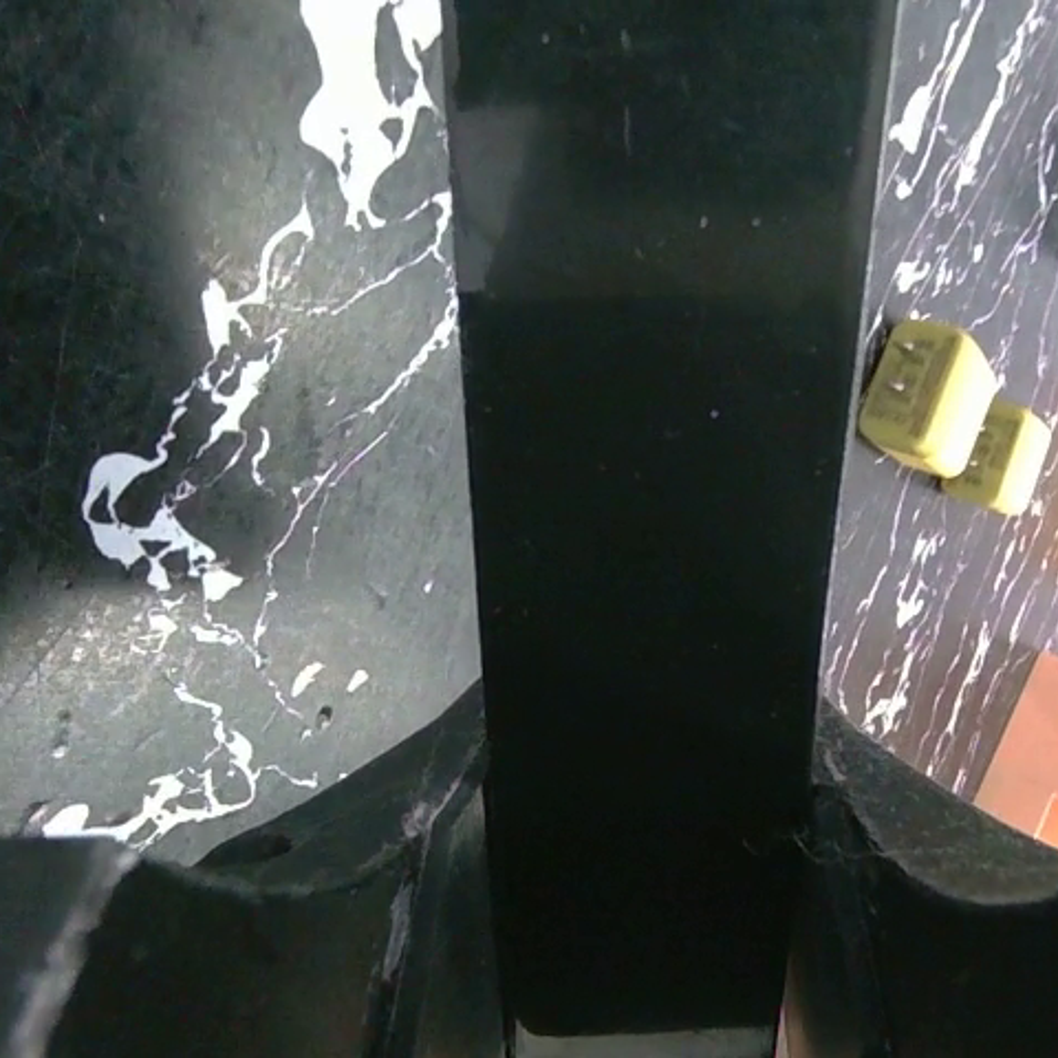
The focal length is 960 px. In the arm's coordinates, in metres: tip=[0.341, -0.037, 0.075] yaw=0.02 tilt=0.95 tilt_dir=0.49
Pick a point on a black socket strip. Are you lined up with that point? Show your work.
Black socket strip: at (642, 441)
Going straight down, the gripper lands at: (406, 536)
Gap right in the image ≈ -0.038 m (measured in the arm's xy plane; from this camera angle, the point appears right of the landing spot)
Gap up in the image ≈ 0.056 m
Image right, in the arm's axes = (cos(yaw), sin(yaw)) = (cos(0.02), sin(0.02)) = (1.000, 0.020)
Image up, in the arm's axes = (-sin(yaw), cos(yaw)) = (-0.020, 1.000)
Move = gap right * image right + gap up * image up = -0.038 * (1.000, 0.020) + 0.056 * (-0.020, 1.000) = (-0.039, 0.055) m
Target = tip + move = (0.341, -0.037) + (-0.039, 0.055) = (0.302, 0.018) m
Length of the move = sqrt((-0.039)^2 + 0.055^2) = 0.067 m
Lined up (within 0.02 m)? 0.067 >= 0.02, so no
